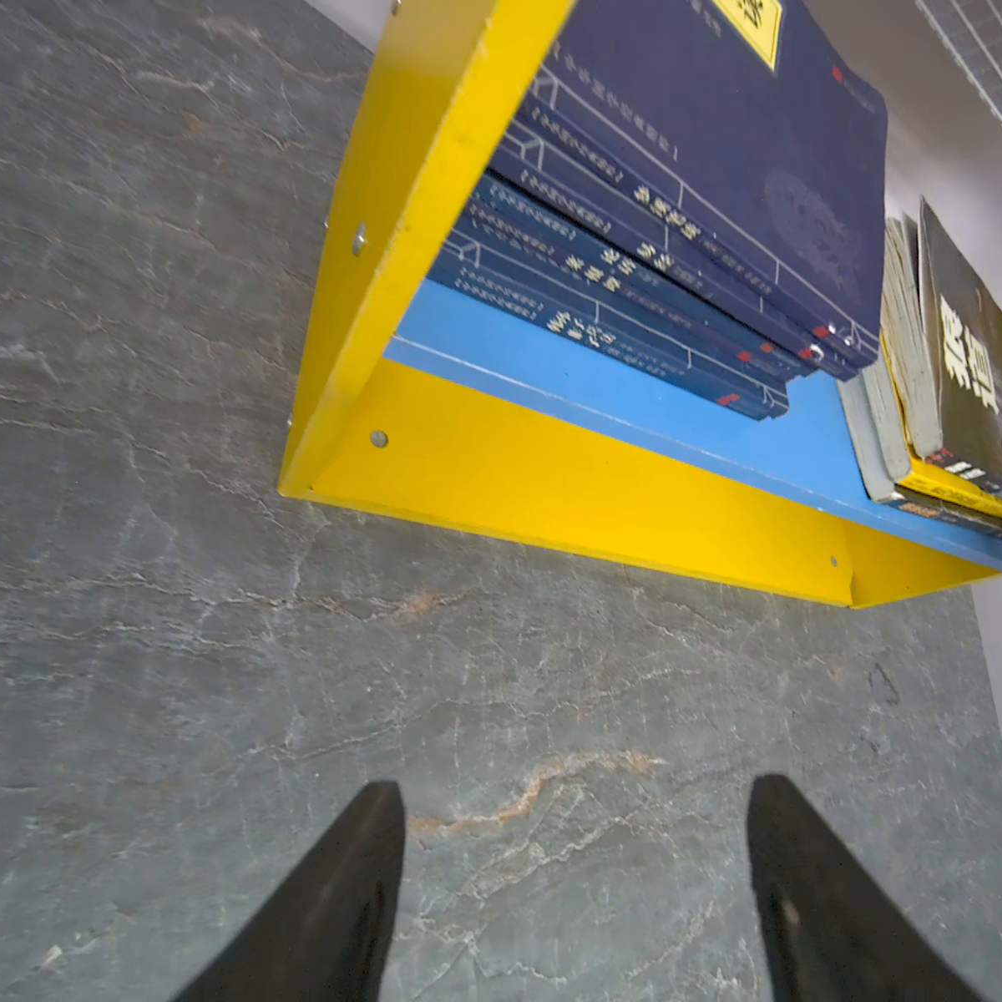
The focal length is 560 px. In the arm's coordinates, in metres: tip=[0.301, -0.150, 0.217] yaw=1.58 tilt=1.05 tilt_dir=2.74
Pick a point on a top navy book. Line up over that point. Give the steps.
Top navy book: at (726, 106)
Spot straight below the gripper: (288, 804)
Error right in the image ≈ 0.058 m
Error up in the image ≈ 0.207 m
Image right, in the arm's axes = (cos(yaw), sin(yaw)) = (cos(1.58), sin(1.58)) = (-0.009, 1.000)
Image up, in the arm's axes = (-sin(yaw), cos(yaw)) = (-1.000, -0.009)
Move = error right × image right + error up × image up = 0.058 × (-0.009, 1.000) + 0.207 × (-1.000, -0.009) = (-0.208, 0.056) m
Goal = tip + move = (0.301, -0.150) + (-0.208, 0.056) = (0.093, -0.094) m
Distance to move = √((-0.208)² + 0.056²) = 0.215 m
Lined up already (within 0.02 m)? 0.215 ≥ 0.02, so no
